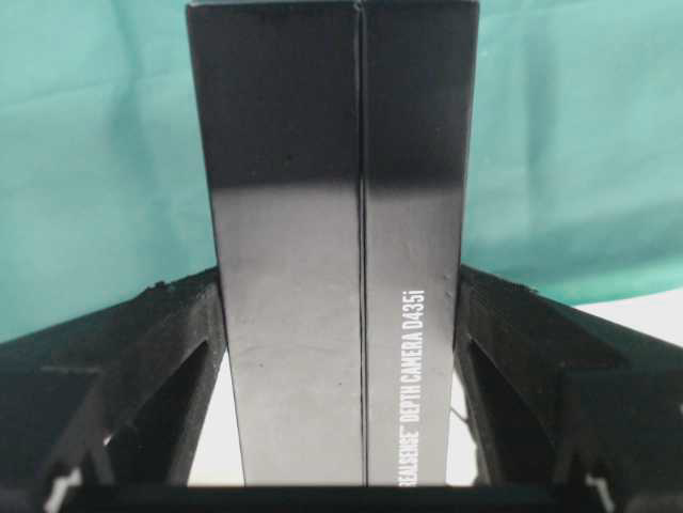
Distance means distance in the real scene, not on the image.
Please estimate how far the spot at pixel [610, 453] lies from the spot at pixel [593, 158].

Close to 46.4 cm.

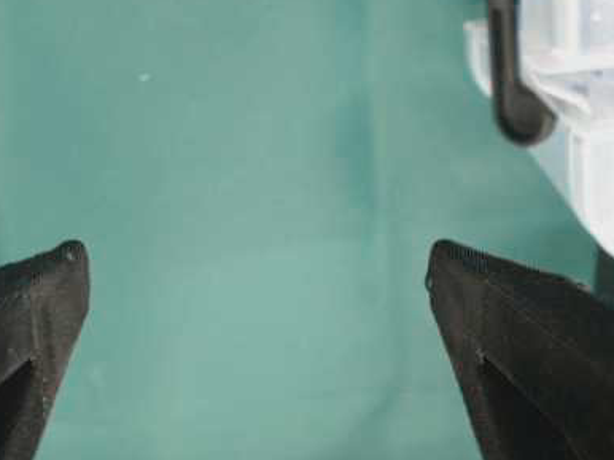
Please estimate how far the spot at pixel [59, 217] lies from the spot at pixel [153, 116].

Close to 6.1 cm.

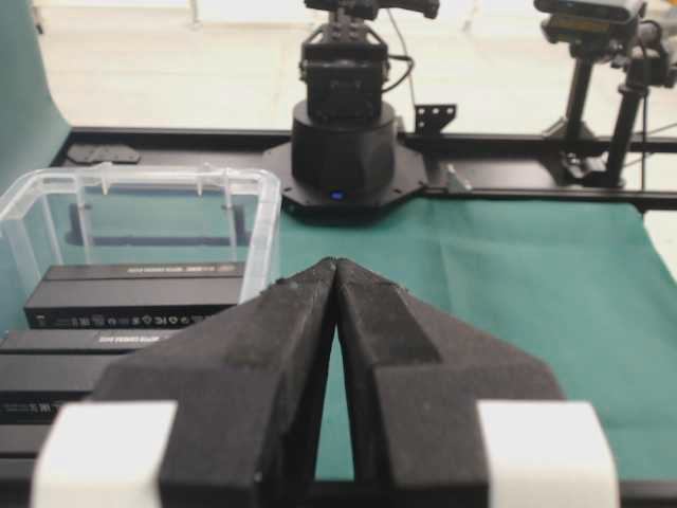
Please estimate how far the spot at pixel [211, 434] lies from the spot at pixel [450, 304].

Close to 57.8 cm.

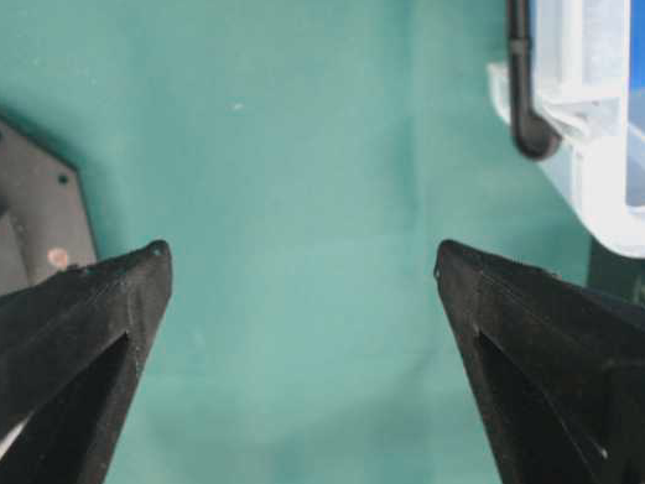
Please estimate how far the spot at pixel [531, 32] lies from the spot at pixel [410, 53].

Close to 9.8 cm.

